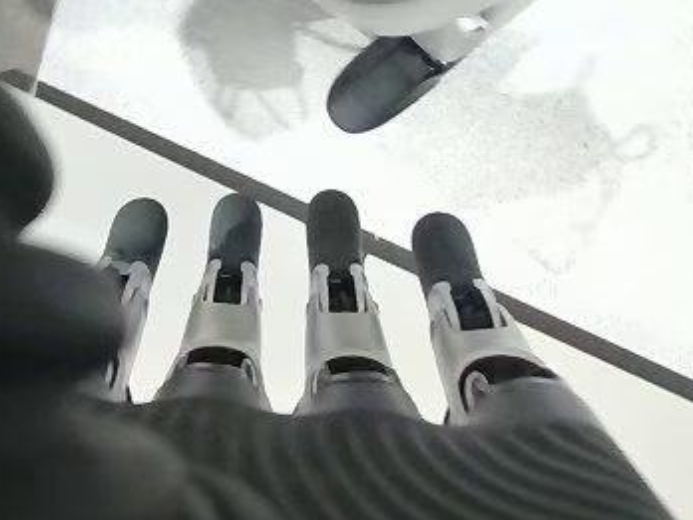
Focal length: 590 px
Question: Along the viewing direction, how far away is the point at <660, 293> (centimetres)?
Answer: about 59.3 cm

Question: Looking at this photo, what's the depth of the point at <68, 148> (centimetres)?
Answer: about 48.4 cm

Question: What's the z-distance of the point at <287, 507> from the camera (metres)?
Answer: about 0.064 m

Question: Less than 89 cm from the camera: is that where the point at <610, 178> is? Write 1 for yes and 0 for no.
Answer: 1

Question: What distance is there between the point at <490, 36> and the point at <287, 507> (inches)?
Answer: about 20.5 in

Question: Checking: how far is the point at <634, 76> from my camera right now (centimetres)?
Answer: about 52.8 cm

